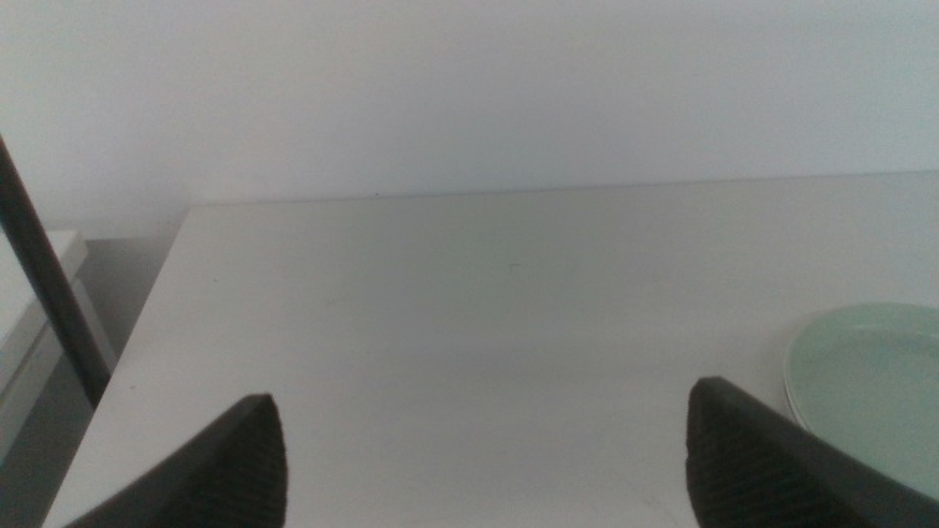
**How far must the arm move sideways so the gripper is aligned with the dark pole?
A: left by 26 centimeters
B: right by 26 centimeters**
A

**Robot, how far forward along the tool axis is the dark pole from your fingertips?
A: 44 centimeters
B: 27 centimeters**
B

